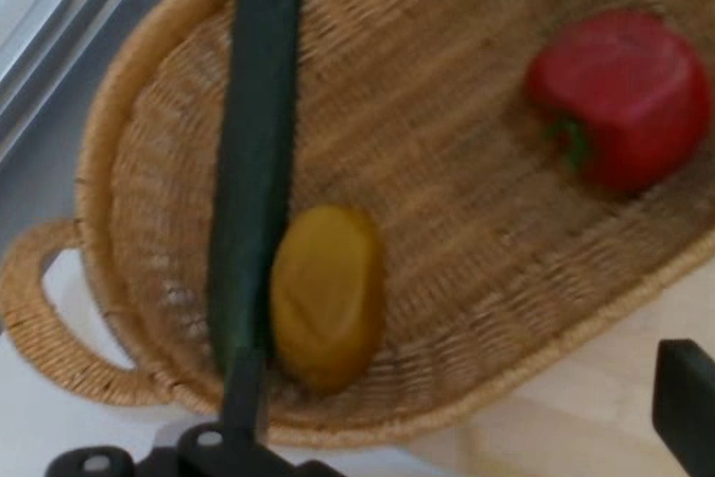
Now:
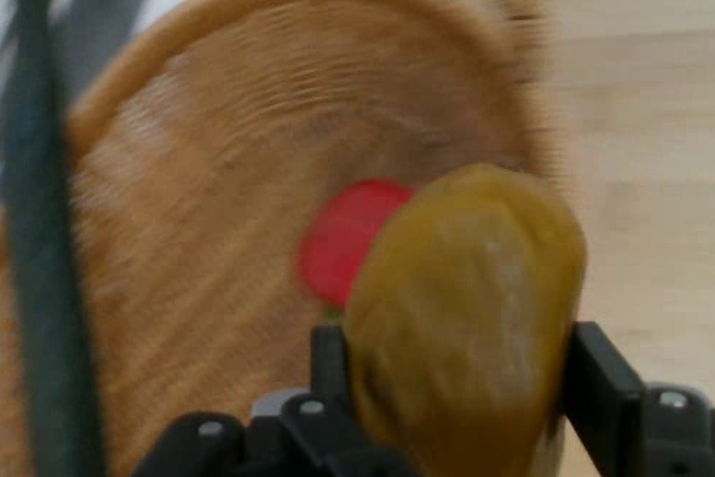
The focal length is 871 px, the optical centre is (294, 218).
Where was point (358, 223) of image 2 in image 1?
[618, 41]
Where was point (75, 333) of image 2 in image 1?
[287, 90]
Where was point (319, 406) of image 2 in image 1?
on the gripper
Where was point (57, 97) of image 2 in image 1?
out of view
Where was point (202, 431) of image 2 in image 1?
on the gripper
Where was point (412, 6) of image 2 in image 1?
out of view
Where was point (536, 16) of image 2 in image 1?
out of view
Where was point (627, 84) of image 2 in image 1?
out of view
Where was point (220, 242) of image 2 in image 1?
[416, 59]
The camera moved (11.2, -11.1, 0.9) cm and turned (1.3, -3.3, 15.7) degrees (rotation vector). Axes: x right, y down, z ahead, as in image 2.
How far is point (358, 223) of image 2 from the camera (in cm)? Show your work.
Same point in image 1: (618, 41)
Lens distortion: small
Corrected for the turn = (618, 41) rotated by (-1.3, 3.3, -15.7) degrees = (615, -31)
Parallax in x = 615 − 358 = 257 px
Pixels from centre = 615 − 294 = 321 px
Depth = (focal length × move right − pixels from centre × move ahead) / parallax = (871 × 11.2 − 321 × 0.9) / 257 = (9755.2 − 288.9) / 257 = 9466.3 / 257 = 36.8 cm
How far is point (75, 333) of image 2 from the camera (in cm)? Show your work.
Same point in image 1: (287, 90)
Lens distortion: small
Corrected for the turn = (287, 90) rotated by (-1.3, 3.3, -15.7) degrees = (305, 110)
Parallax in x = 305 − 75 = 230 px
Pixels from centre = 305 − 294 = 11 px
Depth = (focal length × move right − pixels from centre × move ahead) / parallax = (871 × 11.2 − 11 × 0.9) / 230 = (9755.2 − 9.9) / 230 = 9745.3 / 230 = 42.4 cm
